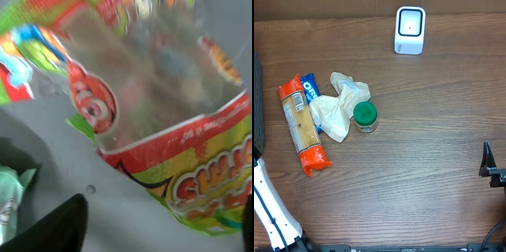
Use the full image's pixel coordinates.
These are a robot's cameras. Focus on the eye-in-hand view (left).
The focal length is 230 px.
How far does the camera sit from the point at (4, 205)? Tell me briefly.
It's roughly 14.1 cm from the lens.

How far does the camera sit from the point at (119, 187)? Tell me briefly.
It's roughly 15.3 cm from the lens.

How far does the camera sit from the point at (81, 141)? Tell me briefly.
It's roughly 15.4 cm from the lens.

